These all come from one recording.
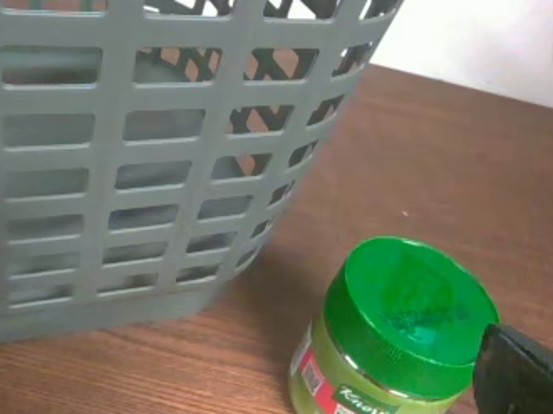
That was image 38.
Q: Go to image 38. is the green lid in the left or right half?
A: Right
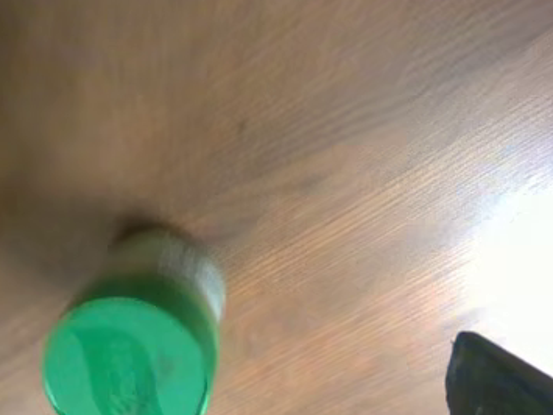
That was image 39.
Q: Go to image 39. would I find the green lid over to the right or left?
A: Left
